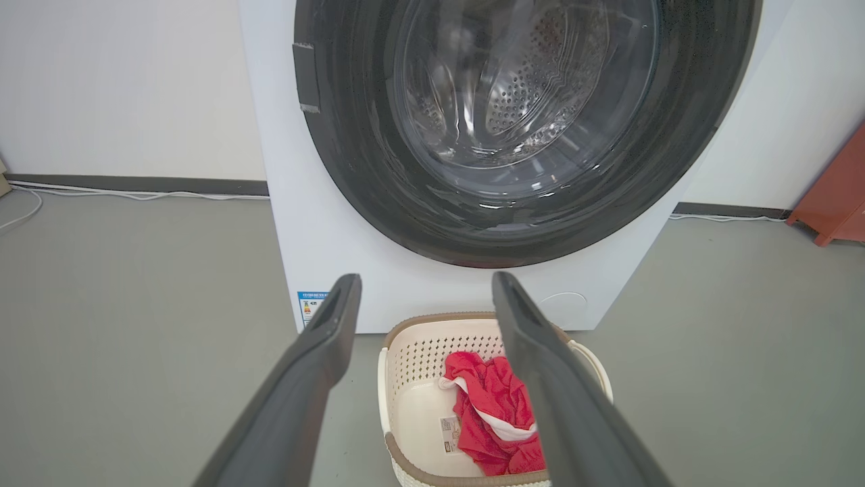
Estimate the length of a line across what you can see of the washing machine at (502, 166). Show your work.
Actual size ≈ 58.4 cm
Edges: (265, 166), (695, 166)
Size in the image = 695 − 265 = 430 px
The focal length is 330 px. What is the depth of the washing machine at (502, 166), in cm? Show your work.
Depth = focal length × actual size / size in the image = 330 × 58.4 / 430 = 44.8 cm
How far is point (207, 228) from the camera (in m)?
0.90
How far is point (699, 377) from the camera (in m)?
0.65
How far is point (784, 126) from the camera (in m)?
0.99
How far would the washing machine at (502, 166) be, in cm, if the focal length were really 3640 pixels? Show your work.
Depth = focal length × actual size / size in the image = 3640 × 58.4 / 430 = 494.4 cm
